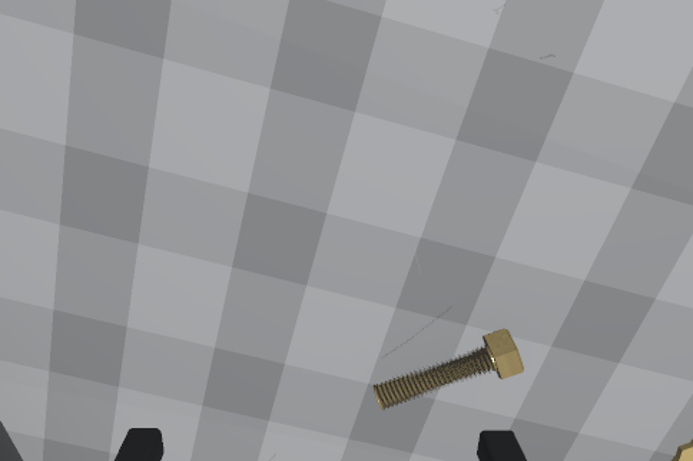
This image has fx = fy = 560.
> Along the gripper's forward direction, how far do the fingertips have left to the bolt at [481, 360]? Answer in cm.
Approx. 2.1 centimetres.
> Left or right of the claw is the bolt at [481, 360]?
Right.
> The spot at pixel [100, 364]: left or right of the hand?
Left.
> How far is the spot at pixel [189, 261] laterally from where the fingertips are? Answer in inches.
Left by 1.4 inches.
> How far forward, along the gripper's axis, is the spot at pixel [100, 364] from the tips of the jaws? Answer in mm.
Approx. 29 millimetres.
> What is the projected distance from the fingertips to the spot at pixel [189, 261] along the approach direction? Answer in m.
Approx. 0.030 metres.
